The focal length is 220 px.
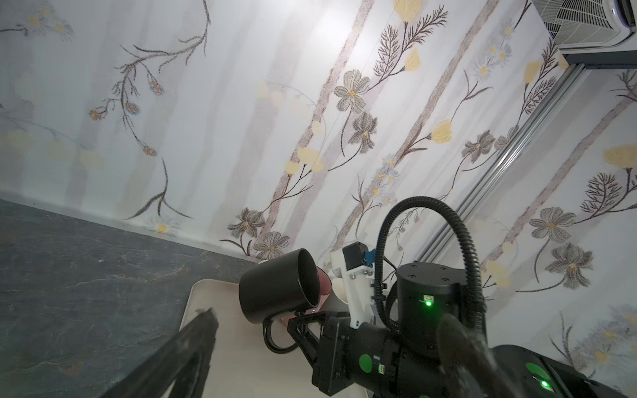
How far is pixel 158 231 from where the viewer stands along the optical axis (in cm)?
56.3

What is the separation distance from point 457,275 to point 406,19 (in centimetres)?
57.5

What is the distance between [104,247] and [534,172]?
1150 millimetres

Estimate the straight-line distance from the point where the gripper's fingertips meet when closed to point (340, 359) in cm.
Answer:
17.5

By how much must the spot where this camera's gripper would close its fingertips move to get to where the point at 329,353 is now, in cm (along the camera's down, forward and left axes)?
(9.9, 13.3, -0.4)

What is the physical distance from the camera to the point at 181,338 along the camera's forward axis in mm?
80

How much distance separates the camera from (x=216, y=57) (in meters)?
0.457

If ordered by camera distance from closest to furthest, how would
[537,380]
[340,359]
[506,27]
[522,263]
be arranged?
1. [537,380]
2. [340,359]
3. [506,27]
4. [522,263]

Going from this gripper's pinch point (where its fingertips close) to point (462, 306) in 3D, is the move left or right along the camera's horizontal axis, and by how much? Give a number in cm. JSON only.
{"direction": "right", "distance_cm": 11.4}

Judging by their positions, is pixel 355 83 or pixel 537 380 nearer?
pixel 537 380

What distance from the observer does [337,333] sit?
0.757 ft

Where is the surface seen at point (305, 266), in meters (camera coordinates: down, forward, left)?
(0.106, 0.363, 0.034)

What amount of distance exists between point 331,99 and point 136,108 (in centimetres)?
42.2

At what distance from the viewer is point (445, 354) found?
3.19 inches

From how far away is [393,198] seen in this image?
2.486ft

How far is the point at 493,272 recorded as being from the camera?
711mm

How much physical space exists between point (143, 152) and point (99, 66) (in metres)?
0.155

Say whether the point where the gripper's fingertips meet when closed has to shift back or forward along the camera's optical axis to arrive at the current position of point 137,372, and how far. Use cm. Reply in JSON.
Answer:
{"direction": "back", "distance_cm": 2.7}

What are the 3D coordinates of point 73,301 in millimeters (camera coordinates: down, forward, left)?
(154, 347, 395)

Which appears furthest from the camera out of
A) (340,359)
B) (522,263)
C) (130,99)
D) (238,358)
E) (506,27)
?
(522,263)

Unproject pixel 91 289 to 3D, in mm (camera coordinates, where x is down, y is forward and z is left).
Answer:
(146, 374, 396)

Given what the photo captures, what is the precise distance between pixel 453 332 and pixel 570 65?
1065mm

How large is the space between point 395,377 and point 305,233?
1.715ft

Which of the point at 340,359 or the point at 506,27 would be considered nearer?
the point at 340,359

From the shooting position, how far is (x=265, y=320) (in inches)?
12.59

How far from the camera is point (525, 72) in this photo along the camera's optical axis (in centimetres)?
68.1

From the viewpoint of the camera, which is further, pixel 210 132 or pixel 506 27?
pixel 506 27
